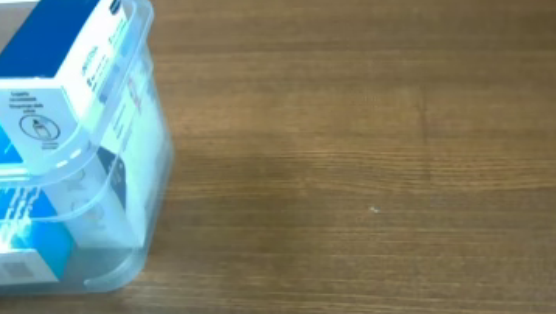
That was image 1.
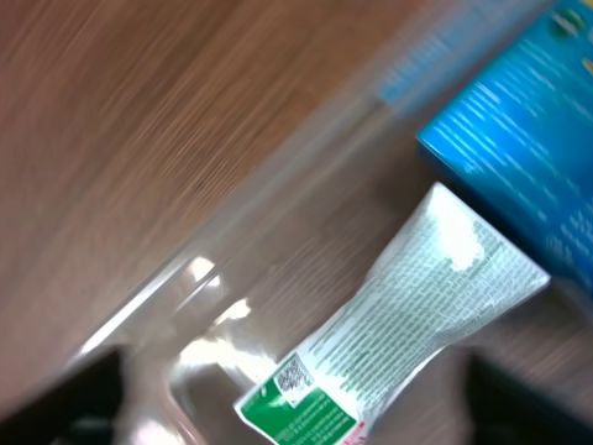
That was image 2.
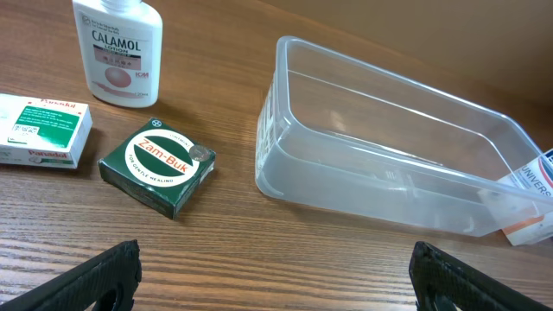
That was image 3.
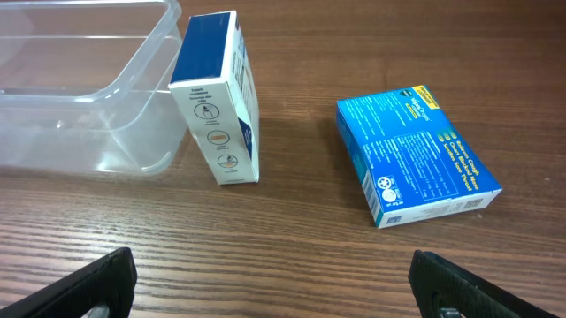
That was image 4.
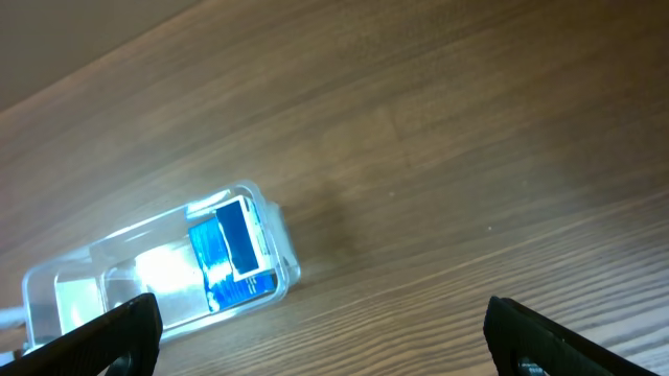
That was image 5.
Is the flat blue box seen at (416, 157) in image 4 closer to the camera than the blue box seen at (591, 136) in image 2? no
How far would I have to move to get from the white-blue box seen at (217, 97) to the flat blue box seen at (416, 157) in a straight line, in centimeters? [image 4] approximately 14.4 cm
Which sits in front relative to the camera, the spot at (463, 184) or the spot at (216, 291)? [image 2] the spot at (463, 184)
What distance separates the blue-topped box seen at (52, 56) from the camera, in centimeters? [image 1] approximately 21.3 cm
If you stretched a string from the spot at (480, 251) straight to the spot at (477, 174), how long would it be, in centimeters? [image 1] approximately 5.6 cm
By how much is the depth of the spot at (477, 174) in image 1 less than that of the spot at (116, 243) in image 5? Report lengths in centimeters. 14.0 cm
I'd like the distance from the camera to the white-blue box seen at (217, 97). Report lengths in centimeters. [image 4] approximately 16.6 cm
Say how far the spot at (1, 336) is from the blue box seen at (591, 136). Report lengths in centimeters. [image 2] approximately 30.5 cm
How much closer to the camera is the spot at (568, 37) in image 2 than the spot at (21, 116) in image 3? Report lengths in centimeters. 6.5 cm
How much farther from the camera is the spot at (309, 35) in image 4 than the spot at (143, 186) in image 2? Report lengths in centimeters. 15.9 cm
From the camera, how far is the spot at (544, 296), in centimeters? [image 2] approximately 16.9 cm
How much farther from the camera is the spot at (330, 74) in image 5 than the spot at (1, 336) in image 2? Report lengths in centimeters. 23.4 cm
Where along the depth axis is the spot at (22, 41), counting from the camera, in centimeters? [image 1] approximately 22.4 cm
